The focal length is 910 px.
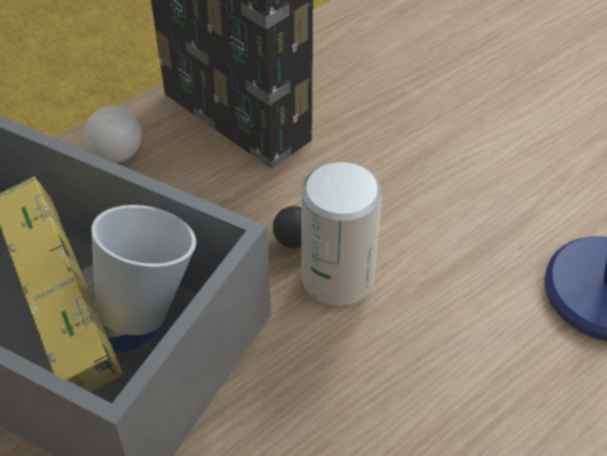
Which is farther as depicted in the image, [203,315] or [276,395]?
[276,395]

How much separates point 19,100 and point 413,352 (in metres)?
1.46

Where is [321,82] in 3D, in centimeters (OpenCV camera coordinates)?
(2.1, -16.3, 102.2)

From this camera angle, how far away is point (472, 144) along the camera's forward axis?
0.95 metres

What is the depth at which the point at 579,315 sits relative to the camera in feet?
2.58

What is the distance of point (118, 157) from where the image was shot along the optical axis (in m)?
0.91

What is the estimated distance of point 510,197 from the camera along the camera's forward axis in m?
0.91

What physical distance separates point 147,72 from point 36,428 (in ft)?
4.77

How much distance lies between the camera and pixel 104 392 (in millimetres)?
754

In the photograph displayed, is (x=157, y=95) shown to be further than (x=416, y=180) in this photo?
Yes

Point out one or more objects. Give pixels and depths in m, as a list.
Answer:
- can (340, 233): 0.737 m

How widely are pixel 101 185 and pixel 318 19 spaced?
43.0 cm

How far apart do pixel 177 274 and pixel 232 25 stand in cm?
25.8

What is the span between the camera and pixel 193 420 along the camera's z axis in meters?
0.73

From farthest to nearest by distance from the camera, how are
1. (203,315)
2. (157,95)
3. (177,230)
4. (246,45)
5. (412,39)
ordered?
(412,39), (157,95), (246,45), (177,230), (203,315)

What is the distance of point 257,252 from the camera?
28.44 inches

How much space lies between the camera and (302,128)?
0.93m

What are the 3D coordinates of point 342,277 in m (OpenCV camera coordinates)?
(0.034, 0.043, 0.781)
